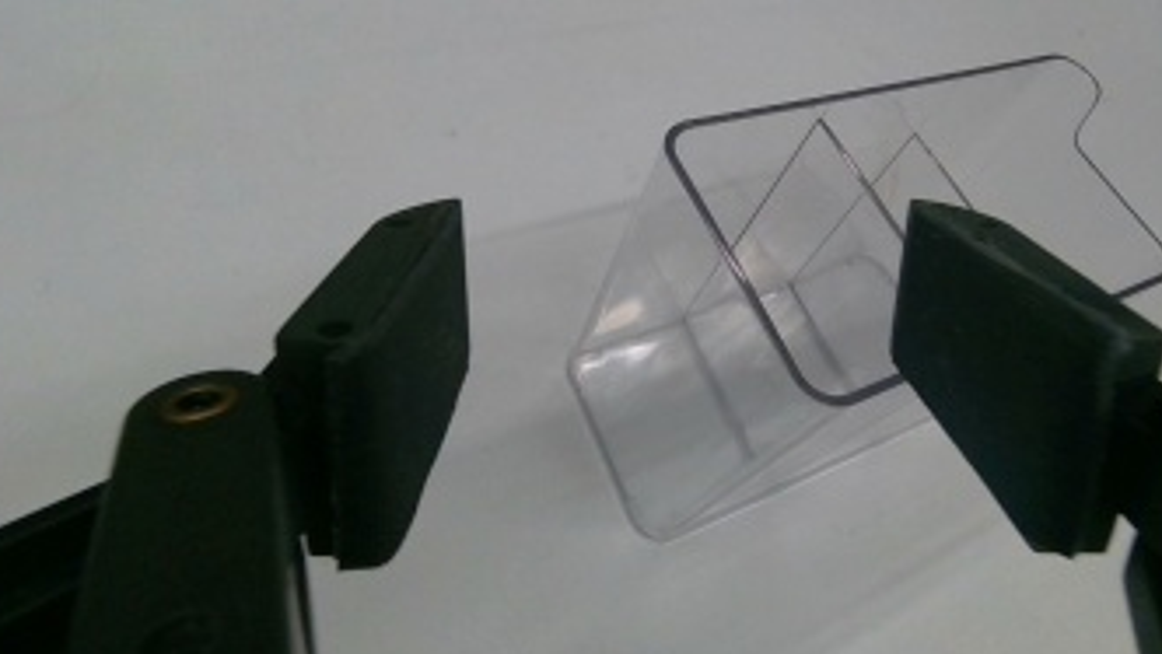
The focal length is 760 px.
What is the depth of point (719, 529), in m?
0.212
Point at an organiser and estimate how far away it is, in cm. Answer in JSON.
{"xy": [740, 382], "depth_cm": 14.0}
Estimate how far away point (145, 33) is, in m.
0.252
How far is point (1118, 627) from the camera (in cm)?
22.7
